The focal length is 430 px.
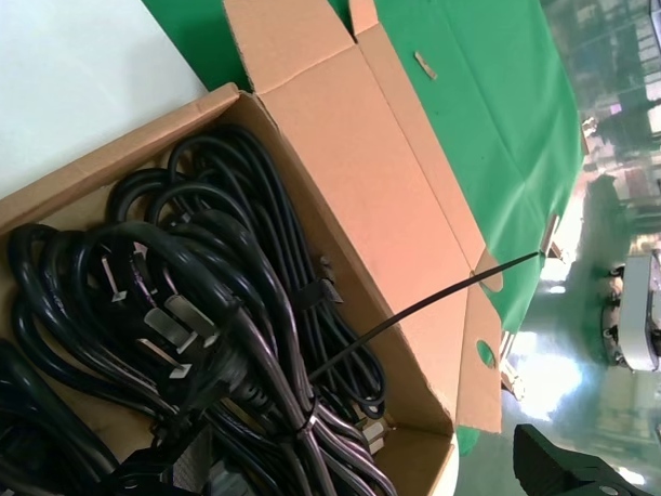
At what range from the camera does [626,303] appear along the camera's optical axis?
2.88m

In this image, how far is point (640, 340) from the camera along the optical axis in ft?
8.81

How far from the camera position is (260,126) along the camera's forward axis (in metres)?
0.20

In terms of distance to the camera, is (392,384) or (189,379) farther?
(392,384)

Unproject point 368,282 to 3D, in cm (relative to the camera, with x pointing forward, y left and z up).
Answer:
(23.5, -2.1, -1.9)

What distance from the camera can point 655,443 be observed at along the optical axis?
343.8cm

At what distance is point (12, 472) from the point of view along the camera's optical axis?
5.65 inches

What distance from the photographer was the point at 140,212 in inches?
8.16

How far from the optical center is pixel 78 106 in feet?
0.65

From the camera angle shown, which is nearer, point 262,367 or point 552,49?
point 262,367

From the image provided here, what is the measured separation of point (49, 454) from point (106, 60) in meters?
0.17

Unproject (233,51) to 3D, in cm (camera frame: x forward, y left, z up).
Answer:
(26.0, 6.0, 12.0)

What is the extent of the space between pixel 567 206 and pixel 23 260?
2.151ft

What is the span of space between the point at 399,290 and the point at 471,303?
0.13m

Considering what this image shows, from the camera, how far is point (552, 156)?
589mm

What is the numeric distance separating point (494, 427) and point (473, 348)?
2.34 inches

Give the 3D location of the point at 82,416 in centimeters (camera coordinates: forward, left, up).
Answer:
(17.6, 10.3, -7.0)

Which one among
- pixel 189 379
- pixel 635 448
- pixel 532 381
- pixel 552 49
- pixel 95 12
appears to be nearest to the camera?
pixel 189 379

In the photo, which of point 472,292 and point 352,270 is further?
point 472,292

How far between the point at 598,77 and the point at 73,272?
452.2cm

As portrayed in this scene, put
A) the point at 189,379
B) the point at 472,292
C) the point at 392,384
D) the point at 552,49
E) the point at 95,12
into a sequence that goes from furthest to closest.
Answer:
the point at 552,49 → the point at 472,292 → the point at 392,384 → the point at 95,12 → the point at 189,379

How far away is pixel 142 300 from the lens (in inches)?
5.92

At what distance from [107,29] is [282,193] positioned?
11.8 cm
